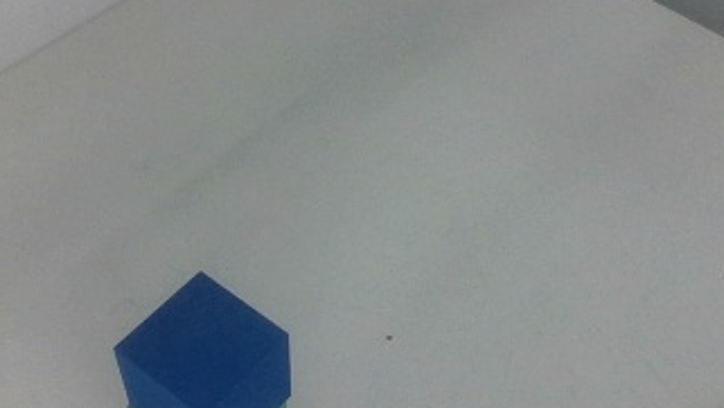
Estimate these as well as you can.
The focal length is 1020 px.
(1) What's the depth to the spot at pixel (64, 235)? Give it in millimetres. Number only.
Solution: 638
(2) How far back from the lens is the spot at pixel (625, 48)? Give it in millimetres. Number only.
Solution: 746
(3) Work out which of the spot at pixel (25, 111) and the spot at pixel (411, 285) is closer to the camera.
Solution: spot at pixel (411, 285)
(4) The spot at pixel (472, 82) from the spot at pixel (411, 285), distance? Give it in millimetres. Number only.
Solution: 183
(5) Can you measure the spot at pixel (25, 111) to the spot at pixel (625, 48)? Give it in millimetres. Number only.
Solution: 427
